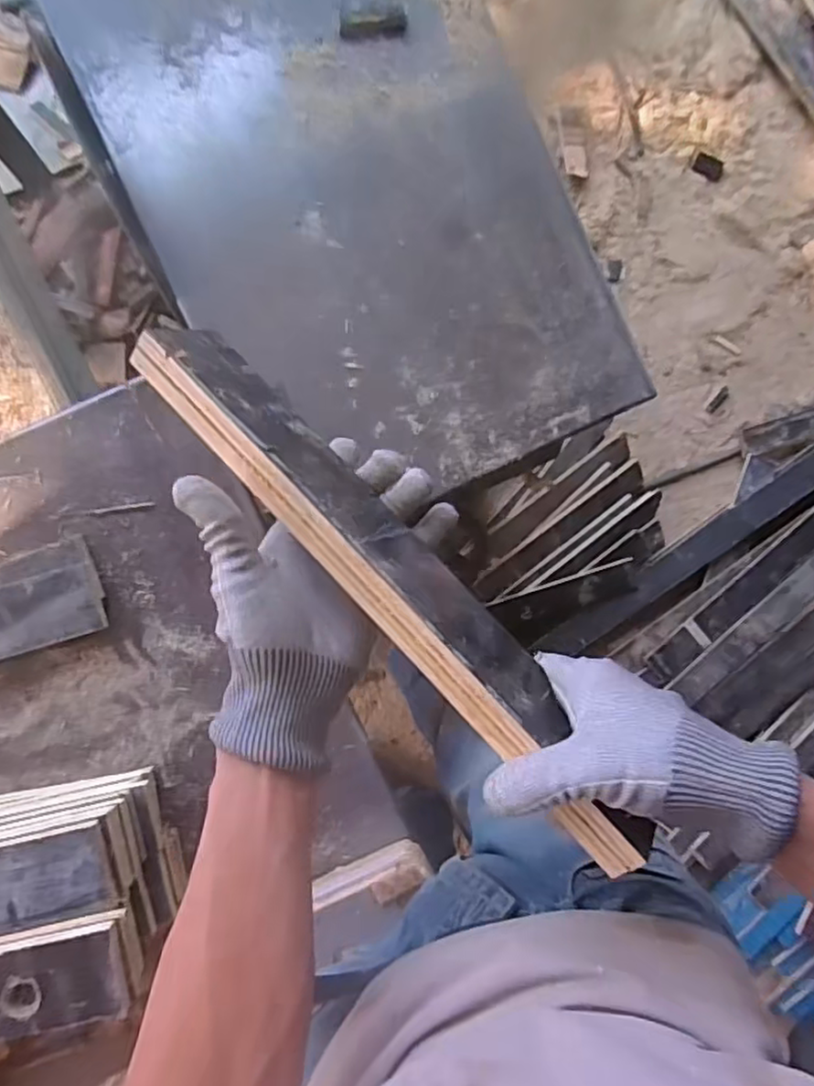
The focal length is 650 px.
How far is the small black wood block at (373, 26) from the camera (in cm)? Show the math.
Edges: (338, 30), (408, 20)
Physical size ≈ 6.5 cm
Size in the image = sqrt((408 - 338)^2 + (30 - 20)^2) = 71 px
Depth = focal length * physical size / size in the image = 650 * 6.5 / 71 = 59.5 cm
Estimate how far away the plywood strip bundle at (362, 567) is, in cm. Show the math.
Edges: (159, 326), (648, 849)
Physical size ≈ 41.9 cm
Size in the image = sqrt((648 - 159)^2 + (849 - 326)^2) = 716 px
Depth = focal length * physical size / size in the image = 650 * 41.9 / 716 = 38.0 cm
